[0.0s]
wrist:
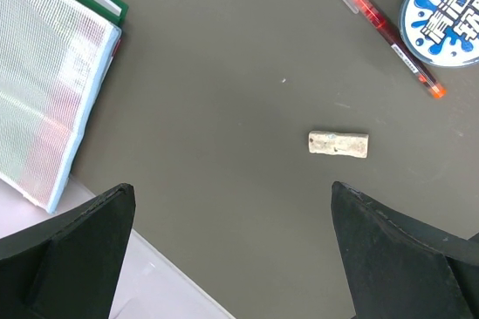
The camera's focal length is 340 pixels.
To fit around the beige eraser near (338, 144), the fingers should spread 23 millimetres.
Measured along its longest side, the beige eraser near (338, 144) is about 54 millimetres.
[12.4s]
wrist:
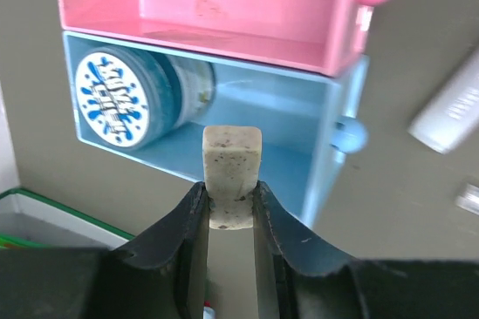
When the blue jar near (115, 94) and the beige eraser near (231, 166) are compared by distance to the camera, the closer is the beige eraser.
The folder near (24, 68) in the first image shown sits 413 millimetres from the camera.
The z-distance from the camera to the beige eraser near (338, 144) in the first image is 321 millimetres.
